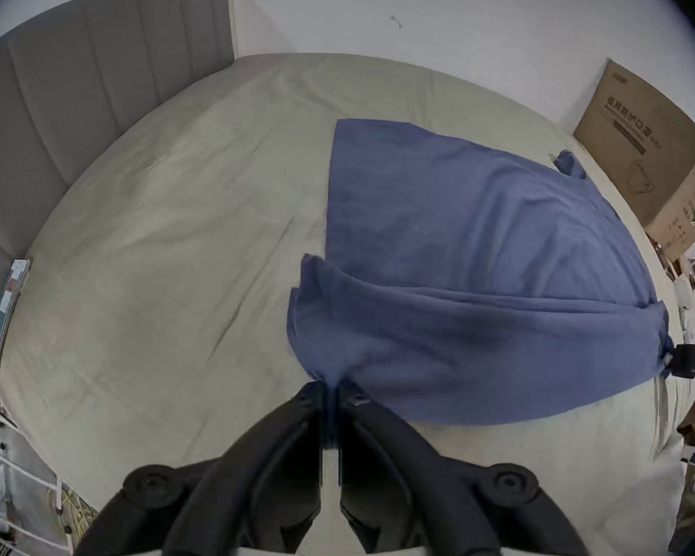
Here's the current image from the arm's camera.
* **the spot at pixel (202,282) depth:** 16.6 centimeters
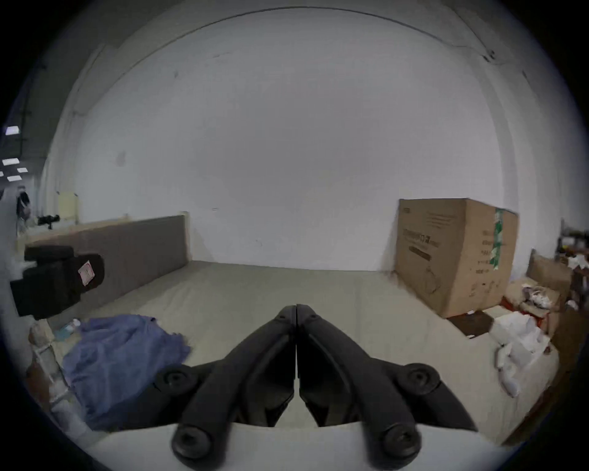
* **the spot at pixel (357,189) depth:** 102.6 centimeters
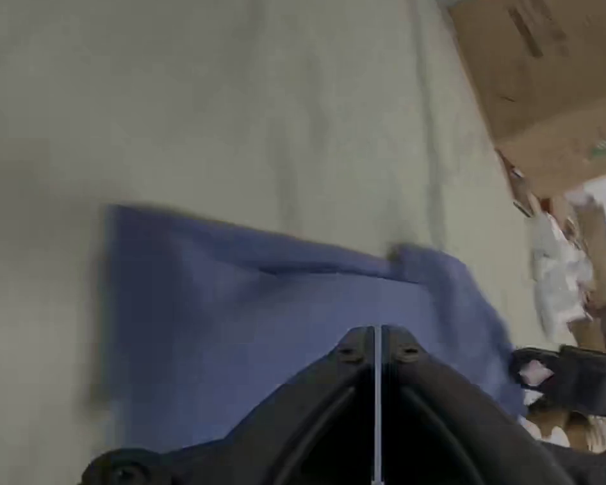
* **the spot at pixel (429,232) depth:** 39.4 centimeters
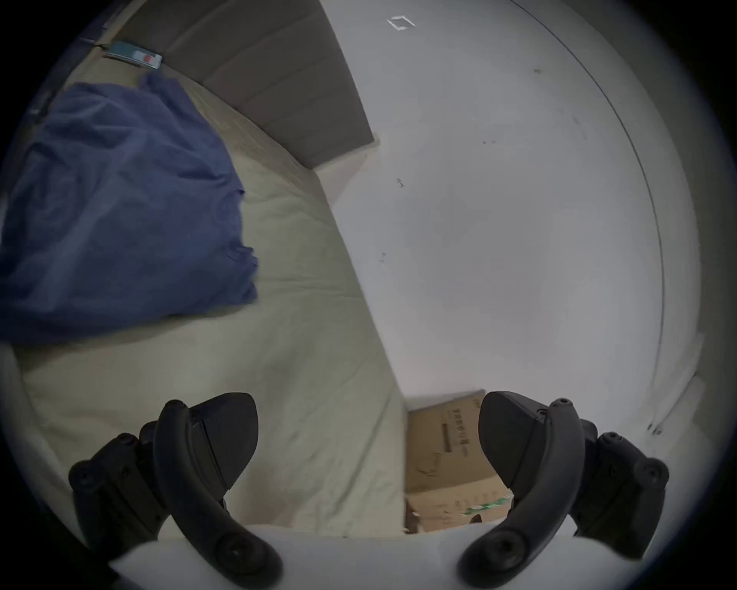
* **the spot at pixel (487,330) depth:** 105.4 centimeters
